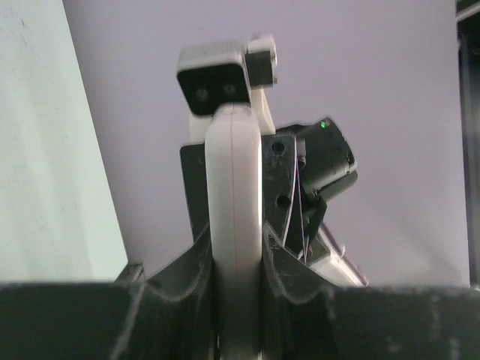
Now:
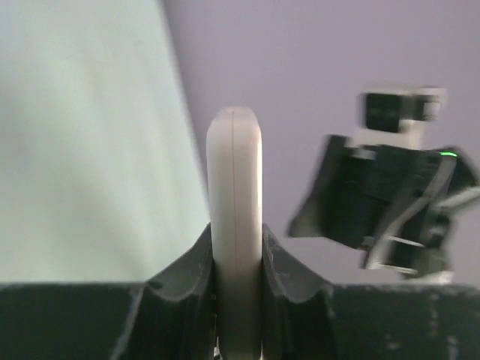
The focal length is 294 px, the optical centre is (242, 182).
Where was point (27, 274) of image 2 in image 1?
out of view
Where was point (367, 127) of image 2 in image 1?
moved
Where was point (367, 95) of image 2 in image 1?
moved
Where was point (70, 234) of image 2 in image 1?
out of view
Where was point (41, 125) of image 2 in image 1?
out of view
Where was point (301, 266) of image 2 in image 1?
on the gripper
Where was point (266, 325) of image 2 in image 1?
on the gripper
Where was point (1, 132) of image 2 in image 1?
out of view
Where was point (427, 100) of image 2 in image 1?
moved
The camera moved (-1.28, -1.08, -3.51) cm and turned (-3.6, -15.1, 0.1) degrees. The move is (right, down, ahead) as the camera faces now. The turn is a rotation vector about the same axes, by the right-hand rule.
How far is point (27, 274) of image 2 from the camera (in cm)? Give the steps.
Match in image 1: out of view, so can't triangulate
Depth by eye ≈ 25.9 cm
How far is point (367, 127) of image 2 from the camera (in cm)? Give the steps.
Match in image 1: it moved, so can't triangulate
Depth by eye ≈ 29.6 cm
